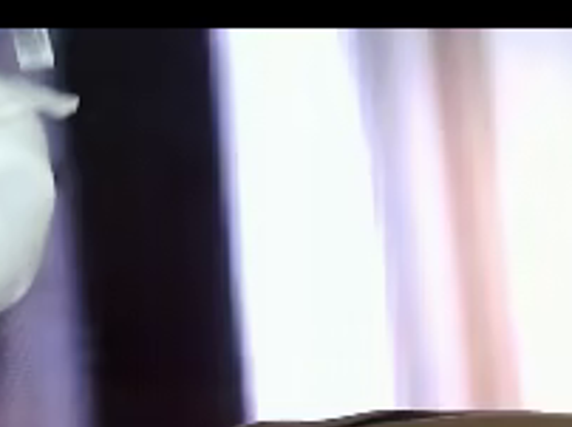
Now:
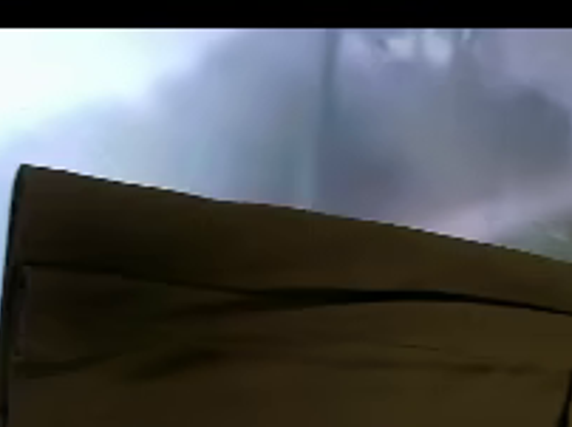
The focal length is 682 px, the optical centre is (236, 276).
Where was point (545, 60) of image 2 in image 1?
out of view
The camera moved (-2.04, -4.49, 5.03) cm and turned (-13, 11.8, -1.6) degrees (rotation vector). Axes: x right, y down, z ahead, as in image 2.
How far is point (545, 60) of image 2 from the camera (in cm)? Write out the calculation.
Match in image 1: out of view, so can't triangulate
Depth by eye: about 47.6 cm
